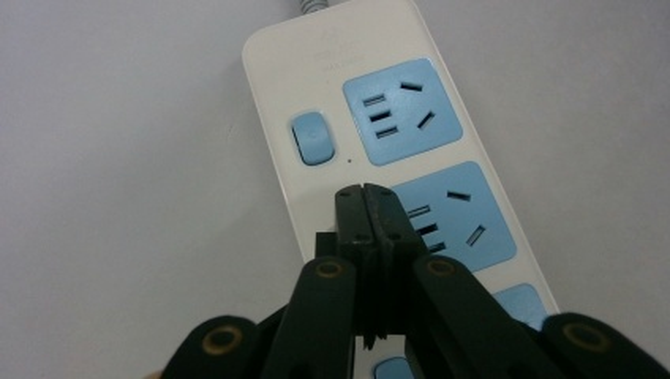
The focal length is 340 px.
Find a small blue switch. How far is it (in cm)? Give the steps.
Position in the image: (310, 133)
Edges: (305, 115), (321, 163)
Size in the image = sqrt((321 - 305)^2 + (163 - 115)^2) = 51 px
Physical size ≈ 1.8 cm
Distance from the camera = focal length * physical size / size in the image = 340 * 1.8 / 51 = 12.0 cm
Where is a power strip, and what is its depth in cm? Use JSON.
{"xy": [365, 122], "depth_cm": 12.2}
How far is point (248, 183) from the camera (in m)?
0.15
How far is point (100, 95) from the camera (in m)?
0.16
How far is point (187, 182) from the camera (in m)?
0.15
